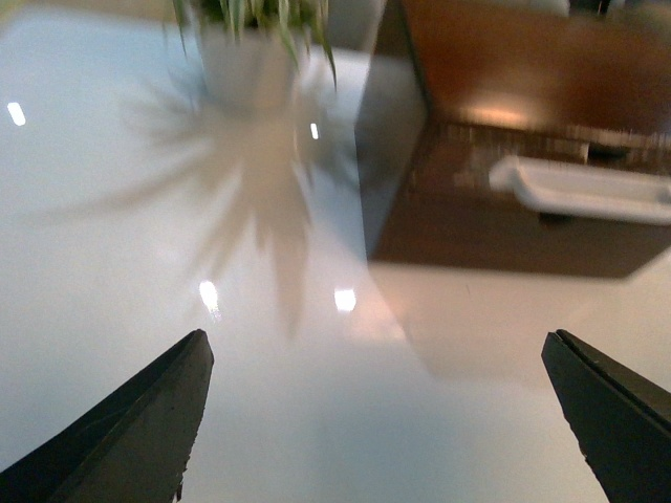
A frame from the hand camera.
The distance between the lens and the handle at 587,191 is 372 millimetres.
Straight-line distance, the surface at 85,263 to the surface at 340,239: 268 millimetres.
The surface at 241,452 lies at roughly 336 millimetres from the camera.
